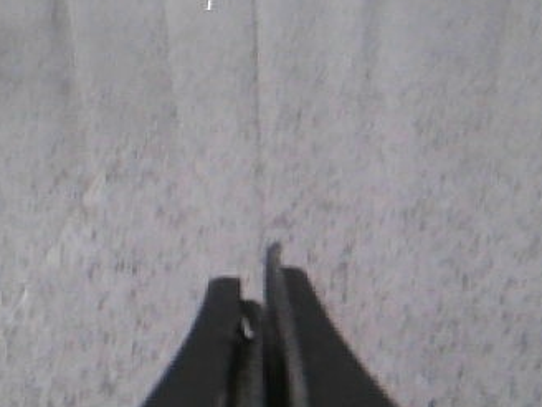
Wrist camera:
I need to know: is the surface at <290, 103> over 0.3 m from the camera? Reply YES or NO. YES
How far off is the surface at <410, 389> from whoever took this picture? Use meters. Roughly 0.242 m
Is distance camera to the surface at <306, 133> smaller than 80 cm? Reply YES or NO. YES
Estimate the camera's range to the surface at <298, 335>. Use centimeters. Roughly 9.5 cm
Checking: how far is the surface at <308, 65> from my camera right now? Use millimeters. Roughly 466 mm
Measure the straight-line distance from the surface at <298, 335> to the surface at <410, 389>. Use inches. Roughly 6.1 in
